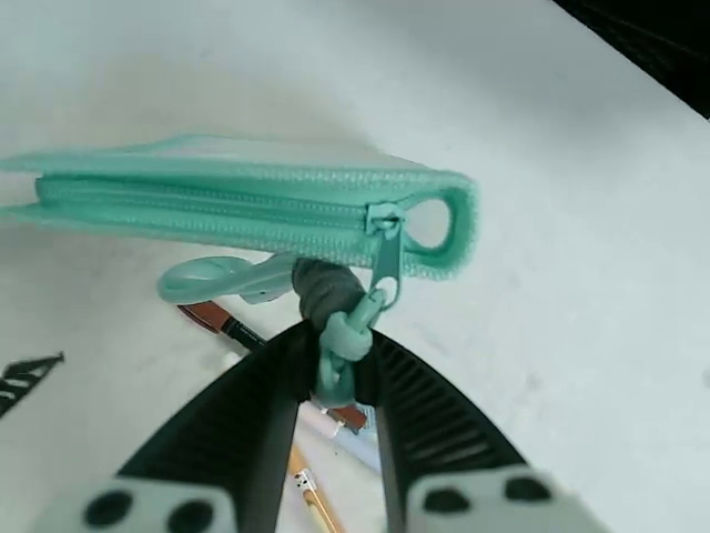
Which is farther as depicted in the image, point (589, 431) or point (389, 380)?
point (589, 431)

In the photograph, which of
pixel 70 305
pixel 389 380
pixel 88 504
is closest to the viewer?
pixel 88 504

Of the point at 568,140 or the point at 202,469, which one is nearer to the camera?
the point at 202,469

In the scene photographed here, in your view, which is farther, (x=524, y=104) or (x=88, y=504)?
(x=524, y=104)

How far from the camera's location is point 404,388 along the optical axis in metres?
0.11

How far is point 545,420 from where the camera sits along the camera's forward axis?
0.32 meters

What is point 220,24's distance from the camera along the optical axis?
32.4 cm

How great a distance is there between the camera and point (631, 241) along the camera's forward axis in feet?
1.12

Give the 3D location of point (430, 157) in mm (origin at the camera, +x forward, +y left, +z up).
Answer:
(331, -43, 73)

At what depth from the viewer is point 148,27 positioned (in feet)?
1.04

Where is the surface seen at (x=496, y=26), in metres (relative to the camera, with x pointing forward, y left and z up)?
(0.350, -0.090, 0.168)

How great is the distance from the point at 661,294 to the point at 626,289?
1.02 inches

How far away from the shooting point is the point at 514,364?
12.61 inches

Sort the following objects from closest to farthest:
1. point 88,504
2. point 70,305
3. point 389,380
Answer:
point 88,504 → point 389,380 → point 70,305

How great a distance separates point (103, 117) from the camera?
305 millimetres

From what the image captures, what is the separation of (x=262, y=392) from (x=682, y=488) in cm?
33.7

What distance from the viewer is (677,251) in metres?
0.35

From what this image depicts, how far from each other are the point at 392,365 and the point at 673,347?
29.9 cm

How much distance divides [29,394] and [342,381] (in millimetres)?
242

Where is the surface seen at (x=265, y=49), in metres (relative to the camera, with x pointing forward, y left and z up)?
(0.326, 0.065, 0.141)

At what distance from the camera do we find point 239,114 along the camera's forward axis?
317 millimetres

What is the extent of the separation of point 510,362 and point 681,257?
145 mm

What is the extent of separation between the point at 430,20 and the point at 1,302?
0.32m
